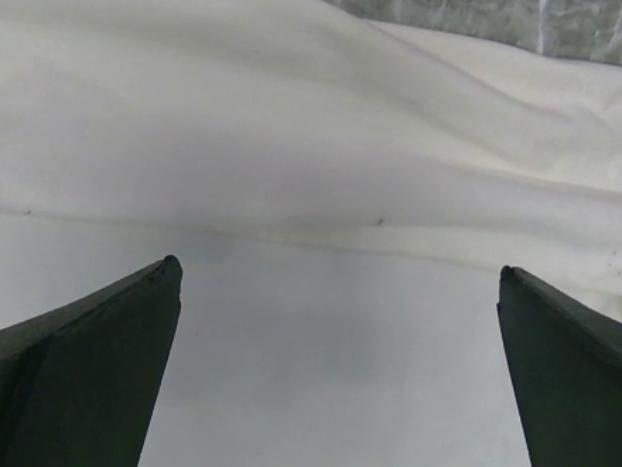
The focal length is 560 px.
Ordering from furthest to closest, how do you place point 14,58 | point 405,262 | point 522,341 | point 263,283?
1. point 405,262
2. point 263,283
3. point 14,58
4. point 522,341

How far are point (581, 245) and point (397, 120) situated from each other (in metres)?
0.147

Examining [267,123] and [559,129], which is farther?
[559,129]

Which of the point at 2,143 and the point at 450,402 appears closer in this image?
the point at 2,143

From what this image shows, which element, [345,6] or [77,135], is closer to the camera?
[77,135]

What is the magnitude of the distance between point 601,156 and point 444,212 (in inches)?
4.54

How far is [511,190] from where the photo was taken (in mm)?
302

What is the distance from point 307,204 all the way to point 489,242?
11.0 cm

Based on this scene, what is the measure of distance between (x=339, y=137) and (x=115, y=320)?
17.0 cm

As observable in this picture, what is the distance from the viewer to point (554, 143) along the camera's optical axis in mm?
308

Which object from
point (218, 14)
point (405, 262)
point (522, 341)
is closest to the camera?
point (522, 341)

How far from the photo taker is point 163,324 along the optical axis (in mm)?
142

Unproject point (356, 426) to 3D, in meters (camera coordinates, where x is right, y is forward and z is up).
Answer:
(0.025, 0.293, -0.101)

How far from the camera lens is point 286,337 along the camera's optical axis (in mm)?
272

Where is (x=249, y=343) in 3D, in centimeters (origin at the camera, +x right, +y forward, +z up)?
(-2.8, 26.6, -5.1)

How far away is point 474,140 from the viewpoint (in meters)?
0.289

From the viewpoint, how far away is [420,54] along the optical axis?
271mm

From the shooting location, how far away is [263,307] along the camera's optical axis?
26.6 centimetres

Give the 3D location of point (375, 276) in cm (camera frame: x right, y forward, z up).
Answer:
(3.3, 28.3, -2.2)

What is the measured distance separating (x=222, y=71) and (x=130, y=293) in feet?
0.477

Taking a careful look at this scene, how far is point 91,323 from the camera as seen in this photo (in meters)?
0.106

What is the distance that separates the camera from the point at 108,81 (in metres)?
0.229
